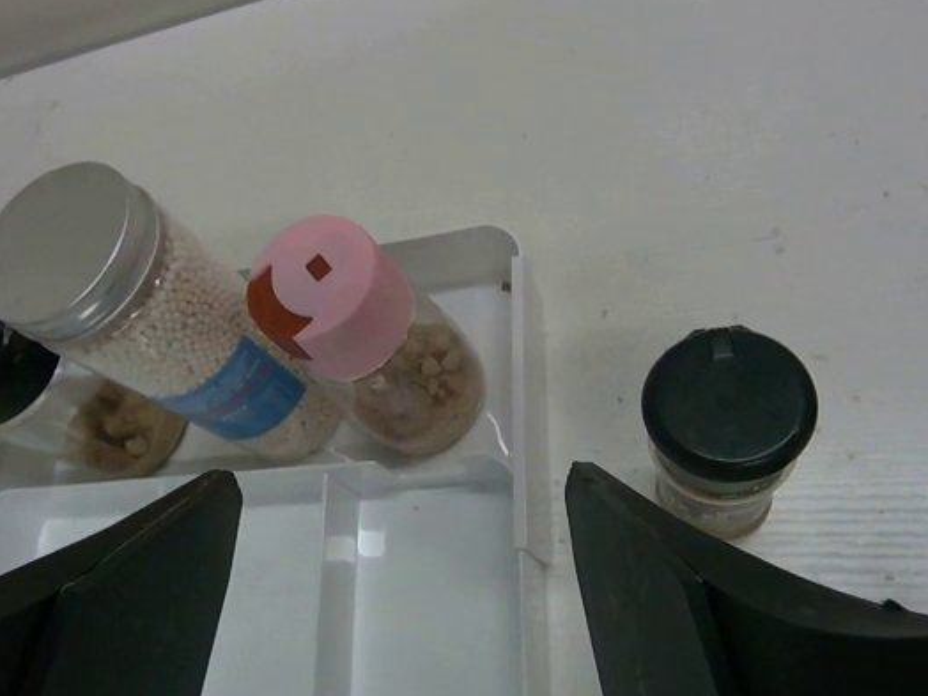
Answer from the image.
the pink-capped bottle z distance from camera	21.7 centimeters
gripper opening for the silver cap	5.4 centimeters
the pink-capped bottle width, estimated	4.4 centimeters
